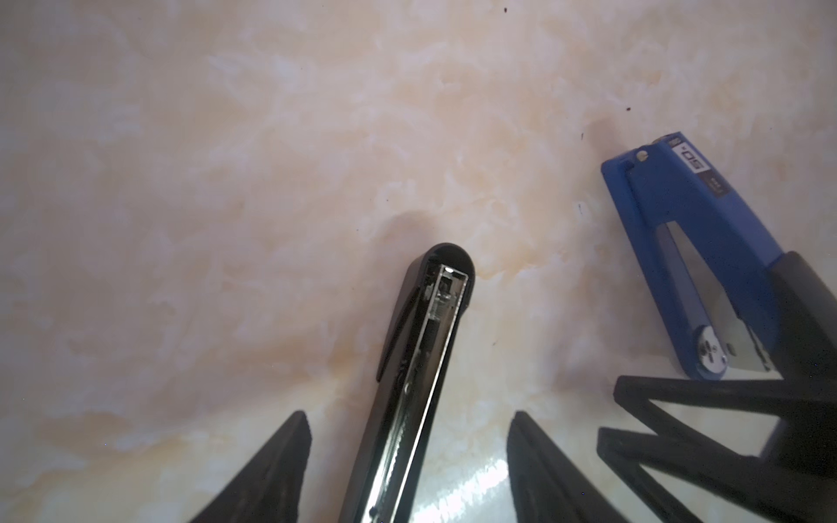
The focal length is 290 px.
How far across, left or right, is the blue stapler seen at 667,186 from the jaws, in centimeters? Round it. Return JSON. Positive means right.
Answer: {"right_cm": 15}
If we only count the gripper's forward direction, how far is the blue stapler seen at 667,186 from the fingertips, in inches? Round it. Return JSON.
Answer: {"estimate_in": 4}
